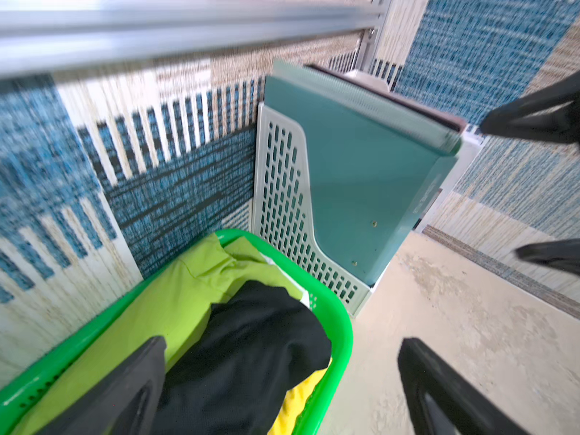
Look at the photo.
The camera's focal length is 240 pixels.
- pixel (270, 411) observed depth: 21.5 cm
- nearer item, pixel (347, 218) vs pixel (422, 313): pixel (347, 218)
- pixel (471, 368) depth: 41.1 cm
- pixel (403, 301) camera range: 47.9 cm
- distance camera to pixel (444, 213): 63.6 cm
